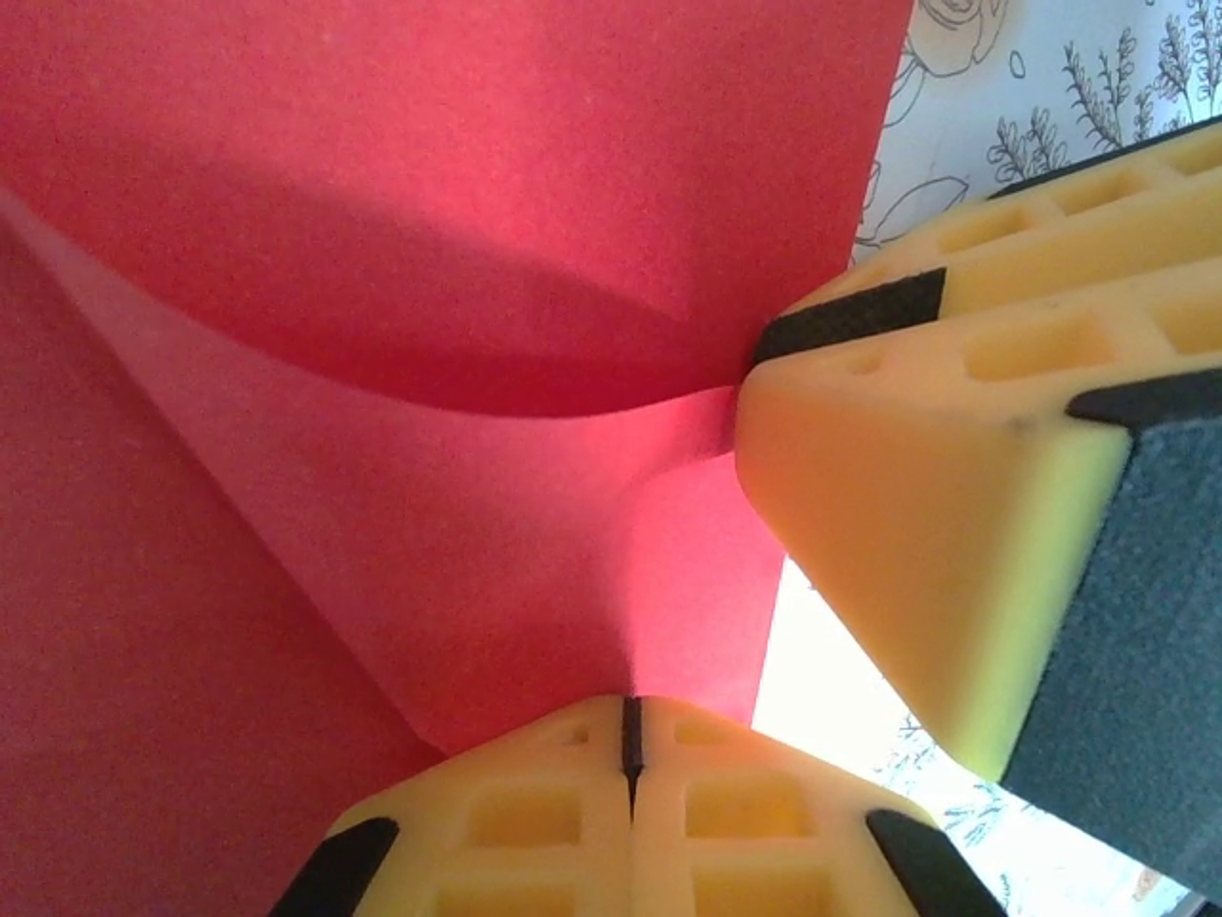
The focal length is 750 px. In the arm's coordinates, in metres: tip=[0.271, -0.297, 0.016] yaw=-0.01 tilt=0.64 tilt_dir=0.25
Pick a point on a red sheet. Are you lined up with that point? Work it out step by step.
Red sheet: at (440, 268)
Spot straight below the gripper: (625, 726)
Error right in the picture ≈ -0.021 m
Error up in the picture ≈ 0.058 m
Picture right, in the arm's axes = (cos(yaw), sin(yaw)) = (cos(-0.01), sin(-0.01)) = (1.000, -0.010)
Picture up, in the arm's axes = (-sin(yaw), cos(yaw)) = (0.010, 1.000)
Move = error right × picture right + error up × picture up = -0.021 × (1.000, -0.010) + 0.058 × (0.010, 1.000) = (-0.020, 0.058) m
Goal = tip + move = (0.271, -0.297) + (-0.020, 0.058) = (0.251, -0.239) m
Distance to move = √((-0.020)² + 0.058²) = 0.061 m
Lined up (within 0.02 m)? 0.061 ≥ 0.02, so no
